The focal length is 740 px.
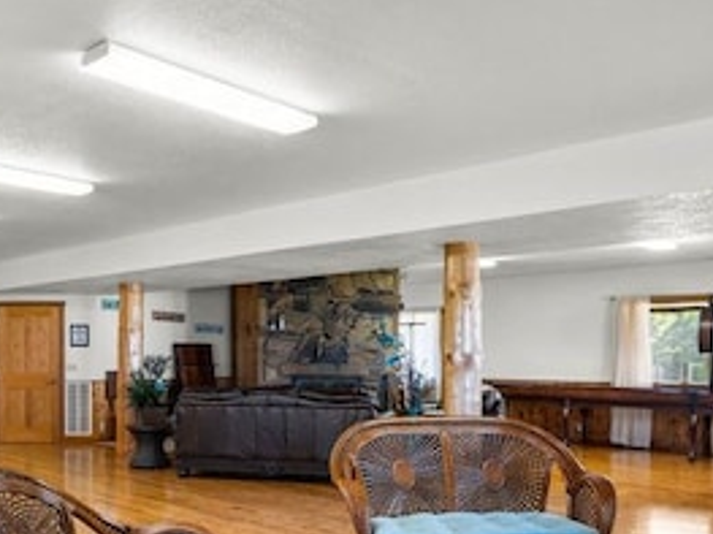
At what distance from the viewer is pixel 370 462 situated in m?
3.71

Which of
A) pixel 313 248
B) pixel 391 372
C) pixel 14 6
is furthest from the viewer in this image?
pixel 391 372

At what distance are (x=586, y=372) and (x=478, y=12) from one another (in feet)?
28.2

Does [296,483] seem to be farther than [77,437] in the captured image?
No

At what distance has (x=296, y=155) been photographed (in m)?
4.69

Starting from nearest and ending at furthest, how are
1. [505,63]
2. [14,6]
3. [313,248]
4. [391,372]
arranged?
[14,6]
[505,63]
[313,248]
[391,372]

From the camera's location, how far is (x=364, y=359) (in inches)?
372

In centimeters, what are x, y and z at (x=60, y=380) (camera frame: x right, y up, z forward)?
(-427, -167, 1026)

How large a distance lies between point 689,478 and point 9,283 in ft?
27.5

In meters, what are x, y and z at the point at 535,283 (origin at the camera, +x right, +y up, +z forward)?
(2.61, -0.30, 11.22)

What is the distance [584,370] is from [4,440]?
832 centimetres

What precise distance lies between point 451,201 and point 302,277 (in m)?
4.75

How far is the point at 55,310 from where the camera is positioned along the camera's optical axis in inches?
412

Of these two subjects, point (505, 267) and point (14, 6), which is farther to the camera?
point (505, 267)

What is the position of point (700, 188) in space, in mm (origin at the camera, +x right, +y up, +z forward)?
(1821, 393, 4157)

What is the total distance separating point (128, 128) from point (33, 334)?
745 cm

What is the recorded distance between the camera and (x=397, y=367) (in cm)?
946

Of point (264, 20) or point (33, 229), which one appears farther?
point (33, 229)

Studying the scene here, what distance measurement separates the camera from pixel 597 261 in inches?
392

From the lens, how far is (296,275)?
8.70 m

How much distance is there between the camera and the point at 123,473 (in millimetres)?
7488

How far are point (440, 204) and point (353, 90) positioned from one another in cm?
183

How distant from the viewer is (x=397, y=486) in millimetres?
3743
